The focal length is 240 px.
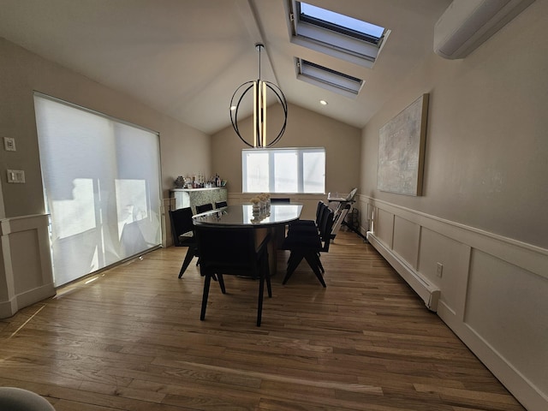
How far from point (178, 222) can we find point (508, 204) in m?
2.95

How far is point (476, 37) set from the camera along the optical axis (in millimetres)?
1520

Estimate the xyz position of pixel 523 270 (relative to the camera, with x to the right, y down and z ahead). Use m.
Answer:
(1.33, 0.34, 1.27)

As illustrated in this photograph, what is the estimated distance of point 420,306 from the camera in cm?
220

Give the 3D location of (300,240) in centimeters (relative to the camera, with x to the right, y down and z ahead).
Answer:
(30, 40, 272)

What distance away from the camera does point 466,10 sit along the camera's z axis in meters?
1.43

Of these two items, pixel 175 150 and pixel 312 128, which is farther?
pixel 312 128

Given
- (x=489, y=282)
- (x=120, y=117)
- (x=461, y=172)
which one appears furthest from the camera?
(x=120, y=117)

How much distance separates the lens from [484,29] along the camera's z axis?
4.76 feet

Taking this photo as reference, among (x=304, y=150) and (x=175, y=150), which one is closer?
(x=175, y=150)

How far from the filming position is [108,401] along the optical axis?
128 cm

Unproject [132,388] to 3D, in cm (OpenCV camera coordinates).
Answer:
(-80, 104, 135)

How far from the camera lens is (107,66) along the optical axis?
107 inches

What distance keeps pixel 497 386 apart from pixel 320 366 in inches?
39.0

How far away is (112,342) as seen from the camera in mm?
1729

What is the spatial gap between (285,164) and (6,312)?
5.16 metres

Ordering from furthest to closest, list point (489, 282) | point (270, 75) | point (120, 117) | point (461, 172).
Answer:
point (270, 75) > point (120, 117) > point (461, 172) > point (489, 282)

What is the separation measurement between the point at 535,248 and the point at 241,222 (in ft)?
6.20

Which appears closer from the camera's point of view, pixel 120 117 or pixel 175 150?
pixel 120 117

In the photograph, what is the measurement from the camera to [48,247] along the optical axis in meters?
2.40

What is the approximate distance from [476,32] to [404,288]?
225 cm

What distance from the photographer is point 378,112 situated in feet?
13.3

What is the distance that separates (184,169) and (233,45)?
2.56 metres
